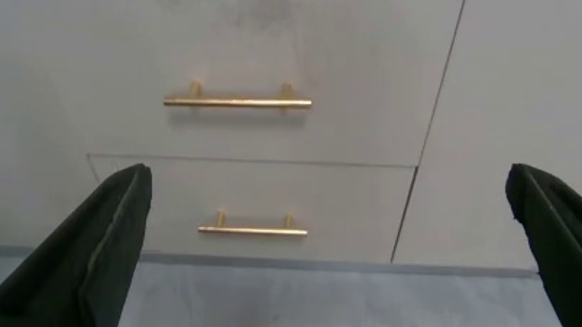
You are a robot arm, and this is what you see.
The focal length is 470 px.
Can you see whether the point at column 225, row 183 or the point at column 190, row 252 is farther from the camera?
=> The point at column 190, row 252.
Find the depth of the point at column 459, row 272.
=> 784 millimetres.
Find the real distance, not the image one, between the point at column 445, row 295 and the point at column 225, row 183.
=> 407 millimetres.
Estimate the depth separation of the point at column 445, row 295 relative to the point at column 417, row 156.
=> 185 millimetres.
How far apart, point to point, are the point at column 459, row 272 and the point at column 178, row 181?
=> 487 millimetres.
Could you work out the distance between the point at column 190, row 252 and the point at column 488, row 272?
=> 497 millimetres.
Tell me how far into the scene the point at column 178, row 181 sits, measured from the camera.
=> 620 millimetres.
